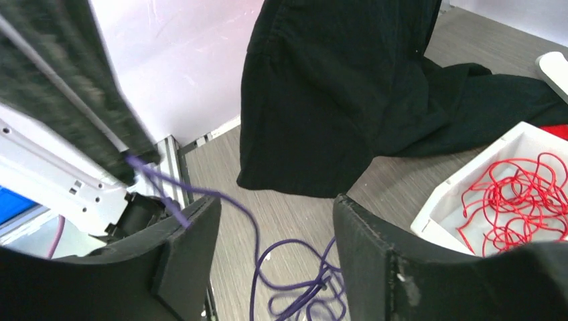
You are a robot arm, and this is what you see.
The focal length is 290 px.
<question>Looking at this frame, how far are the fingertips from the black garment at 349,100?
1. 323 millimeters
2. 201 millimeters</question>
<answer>2</answer>
